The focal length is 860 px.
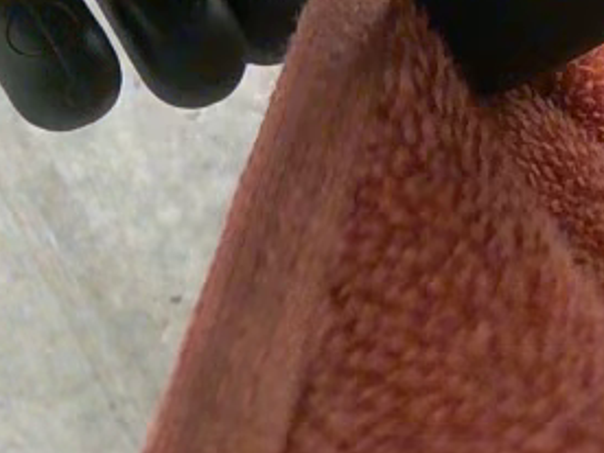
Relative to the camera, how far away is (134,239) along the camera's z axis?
74.4 centimetres

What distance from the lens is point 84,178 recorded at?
737 millimetres

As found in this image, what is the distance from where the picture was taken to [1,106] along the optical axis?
0.721 meters

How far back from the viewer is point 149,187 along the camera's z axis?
2.487ft

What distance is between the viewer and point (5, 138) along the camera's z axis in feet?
2.354

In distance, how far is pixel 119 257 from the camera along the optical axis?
0.735 metres

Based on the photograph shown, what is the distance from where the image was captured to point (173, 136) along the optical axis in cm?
77.6

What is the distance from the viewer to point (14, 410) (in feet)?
2.234

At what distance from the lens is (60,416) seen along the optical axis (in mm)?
692
